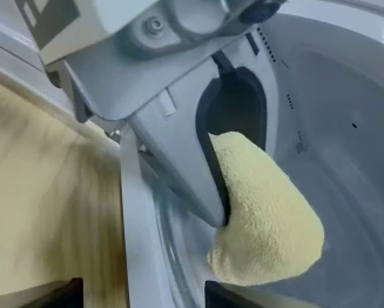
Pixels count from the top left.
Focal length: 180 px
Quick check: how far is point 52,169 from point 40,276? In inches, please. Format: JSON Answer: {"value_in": 3.6}
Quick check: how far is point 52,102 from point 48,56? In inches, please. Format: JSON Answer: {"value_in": 5.5}
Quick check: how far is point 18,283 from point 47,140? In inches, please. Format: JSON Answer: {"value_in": 5.3}
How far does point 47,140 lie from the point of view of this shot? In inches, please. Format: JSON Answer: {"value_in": 5.4}
